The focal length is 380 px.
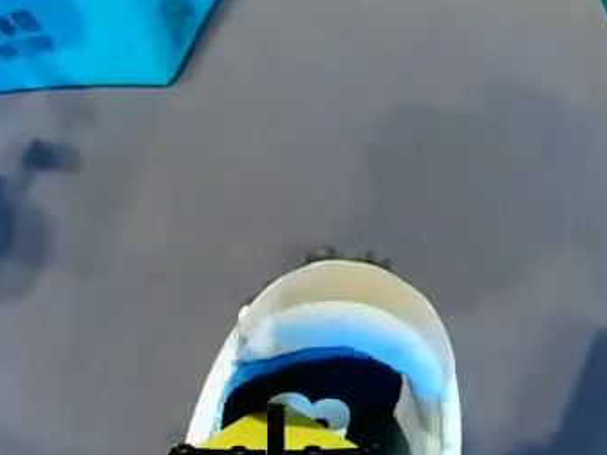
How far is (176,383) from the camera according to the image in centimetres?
17.8

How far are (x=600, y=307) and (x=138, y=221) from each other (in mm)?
293

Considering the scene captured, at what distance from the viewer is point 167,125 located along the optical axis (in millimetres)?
231

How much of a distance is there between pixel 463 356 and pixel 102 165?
24.7 centimetres

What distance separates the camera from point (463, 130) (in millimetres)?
224

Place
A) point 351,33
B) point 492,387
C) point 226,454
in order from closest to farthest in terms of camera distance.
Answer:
point 226,454 → point 492,387 → point 351,33

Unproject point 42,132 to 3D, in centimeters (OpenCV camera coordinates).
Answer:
(-19.9, -8.0, 23.8)

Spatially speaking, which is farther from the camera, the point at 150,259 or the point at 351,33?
the point at 351,33

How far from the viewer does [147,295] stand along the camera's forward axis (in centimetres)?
19.5

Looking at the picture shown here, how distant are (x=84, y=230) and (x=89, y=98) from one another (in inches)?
4.34

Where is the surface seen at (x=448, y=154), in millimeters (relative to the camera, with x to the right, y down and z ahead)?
(89, -46, 218)

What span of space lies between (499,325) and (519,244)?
0.164 feet

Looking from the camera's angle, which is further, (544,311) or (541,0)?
(541,0)

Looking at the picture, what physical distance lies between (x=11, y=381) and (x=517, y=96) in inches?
15.70

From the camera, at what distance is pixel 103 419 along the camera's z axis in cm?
17.1

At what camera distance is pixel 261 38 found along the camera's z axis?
10.00 inches

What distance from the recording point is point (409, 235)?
0.202 meters

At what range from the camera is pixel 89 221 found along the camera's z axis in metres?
0.211

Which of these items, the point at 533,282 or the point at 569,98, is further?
the point at 569,98

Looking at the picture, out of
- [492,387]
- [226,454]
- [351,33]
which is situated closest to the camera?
[226,454]

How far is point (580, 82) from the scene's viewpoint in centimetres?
24.3

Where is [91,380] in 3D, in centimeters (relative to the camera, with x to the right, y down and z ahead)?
(-12.0, 8.4, 17.9)

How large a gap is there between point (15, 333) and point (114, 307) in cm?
8.3
